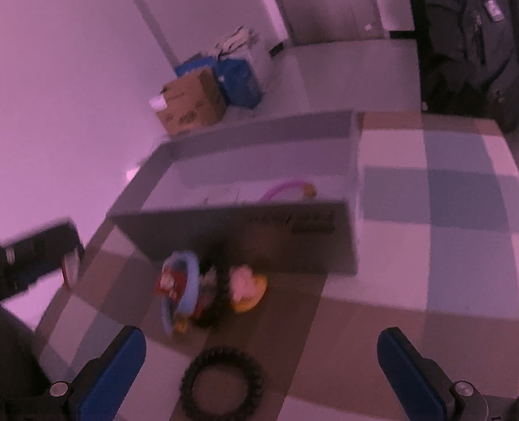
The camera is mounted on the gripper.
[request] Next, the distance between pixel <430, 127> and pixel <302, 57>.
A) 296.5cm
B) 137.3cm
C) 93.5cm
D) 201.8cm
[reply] D
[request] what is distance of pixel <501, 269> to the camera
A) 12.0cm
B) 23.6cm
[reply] A
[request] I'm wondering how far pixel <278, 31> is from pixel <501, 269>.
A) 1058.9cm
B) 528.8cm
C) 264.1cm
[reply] C
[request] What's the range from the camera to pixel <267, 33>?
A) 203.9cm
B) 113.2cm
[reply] A
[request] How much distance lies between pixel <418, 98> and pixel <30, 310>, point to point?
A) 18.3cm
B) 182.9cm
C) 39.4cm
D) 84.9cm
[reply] B
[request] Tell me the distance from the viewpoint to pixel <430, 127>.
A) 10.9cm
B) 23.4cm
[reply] B
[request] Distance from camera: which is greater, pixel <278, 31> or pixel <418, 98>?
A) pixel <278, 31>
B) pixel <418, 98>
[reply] A
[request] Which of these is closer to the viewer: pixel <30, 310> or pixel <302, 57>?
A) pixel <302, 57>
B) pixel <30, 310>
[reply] B
